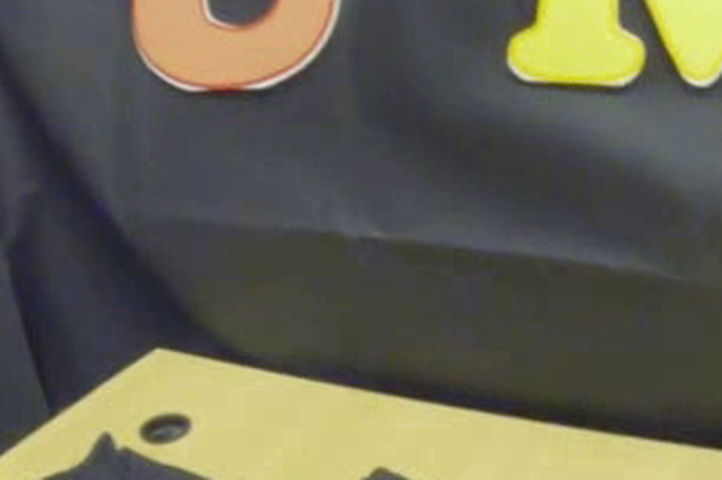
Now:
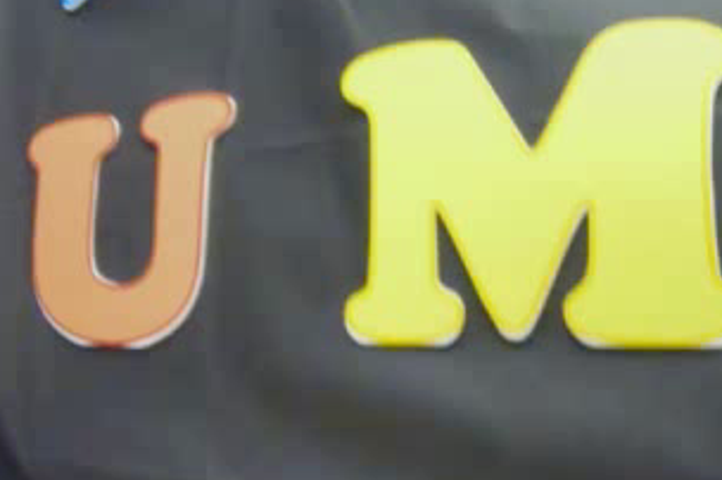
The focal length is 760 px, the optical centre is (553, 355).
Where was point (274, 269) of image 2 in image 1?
[423, 7]
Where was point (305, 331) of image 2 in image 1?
[457, 70]
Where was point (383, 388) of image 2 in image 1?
[544, 131]
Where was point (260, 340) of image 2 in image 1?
[403, 80]
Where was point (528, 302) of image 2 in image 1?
[717, 51]
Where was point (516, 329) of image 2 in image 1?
[701, 75]
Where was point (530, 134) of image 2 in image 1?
out of view
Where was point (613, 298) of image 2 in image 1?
out of view
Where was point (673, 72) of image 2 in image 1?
out of view
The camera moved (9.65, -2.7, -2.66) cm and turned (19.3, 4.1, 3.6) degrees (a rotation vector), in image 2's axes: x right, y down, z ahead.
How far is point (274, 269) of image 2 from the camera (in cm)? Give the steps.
Same point in image 1: (423, 7)
Lens distortion: too large to triangulate
Estimated depth ≈ 67.2 cm
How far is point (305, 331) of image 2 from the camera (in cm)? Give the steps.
Same point in image 1: (457, 70)
Lens distortion: too large to triangulate
Estimated depth ≈ 66.9 cm
